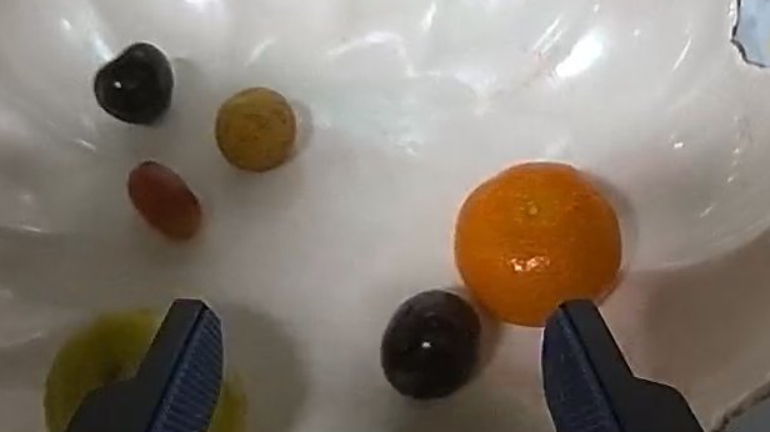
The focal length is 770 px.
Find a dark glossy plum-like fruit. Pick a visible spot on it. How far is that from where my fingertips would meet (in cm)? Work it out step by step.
Where the fingertips would meet: at (389, 321), depth ≈ 12.9 cm
Dark glossy plum-like fruit: at (430, 350), depth ≈ 18.1 cm
Ahead = object depth − fingertip depth = 18.1 − 12.9 = 5.2 cm
Right of the fingertips ≈ 1.1 cm
Down from the fingertips ≈ 2.2 cm
Straight-line distance = √(ahead² + right² + down²) = √(5.2² + 1.1² + 2.2²) = 5.8 cm
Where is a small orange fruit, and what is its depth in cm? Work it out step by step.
Location: (534, 231)
Edges: (460, 275), (611, 207)
Size in pixels = √((611 − 460)² + (275 − 207)²) = 166 px
True size ≈ 4.3 cm
Distance = focal length × true size ÷ size in pixels = 770 × 4.3 ÷ 166 = 19.9 cm
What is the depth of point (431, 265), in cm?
22.1
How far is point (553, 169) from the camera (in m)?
0.199
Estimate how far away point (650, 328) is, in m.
0.179
